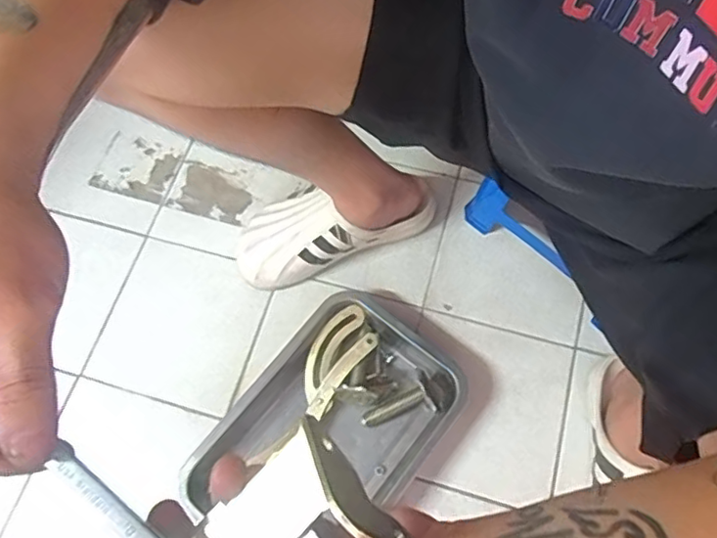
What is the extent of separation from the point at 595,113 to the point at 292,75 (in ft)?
0.71

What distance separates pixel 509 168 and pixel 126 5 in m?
0.27

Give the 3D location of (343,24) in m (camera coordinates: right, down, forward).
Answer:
(-0.009, -0.173, 0.409)

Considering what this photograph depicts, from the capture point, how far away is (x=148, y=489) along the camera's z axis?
0.98m

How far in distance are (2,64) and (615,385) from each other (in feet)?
2.16

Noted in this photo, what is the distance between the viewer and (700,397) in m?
0.34

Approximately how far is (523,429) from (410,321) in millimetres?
193

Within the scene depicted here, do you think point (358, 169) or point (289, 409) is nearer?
point (358, 169)

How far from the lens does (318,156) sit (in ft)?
1.91

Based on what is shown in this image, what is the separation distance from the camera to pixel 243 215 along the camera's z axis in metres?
0.87

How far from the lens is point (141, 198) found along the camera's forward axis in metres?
0.90

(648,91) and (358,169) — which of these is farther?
(358,169)

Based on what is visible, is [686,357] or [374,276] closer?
[686,357]

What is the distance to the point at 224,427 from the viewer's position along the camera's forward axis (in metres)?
0.73

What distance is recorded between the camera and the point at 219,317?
830mm

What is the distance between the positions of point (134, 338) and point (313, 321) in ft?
0.84

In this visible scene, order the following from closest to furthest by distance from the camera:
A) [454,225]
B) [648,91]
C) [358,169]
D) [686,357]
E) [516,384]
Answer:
[648,91] < [686,357] < [358,169] < [516,384] < [454,225]

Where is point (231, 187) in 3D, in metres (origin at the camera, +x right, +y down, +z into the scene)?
(-0.186, -0.125, 0.892)

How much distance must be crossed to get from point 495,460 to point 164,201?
0.58 metres

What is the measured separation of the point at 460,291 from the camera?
0.80 meters

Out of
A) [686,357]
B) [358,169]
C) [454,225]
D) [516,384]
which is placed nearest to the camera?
[686,357]

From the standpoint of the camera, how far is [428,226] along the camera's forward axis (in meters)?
0.83

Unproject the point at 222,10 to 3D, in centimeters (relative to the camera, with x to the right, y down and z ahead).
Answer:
(-8.7, -16.9, 38.1)
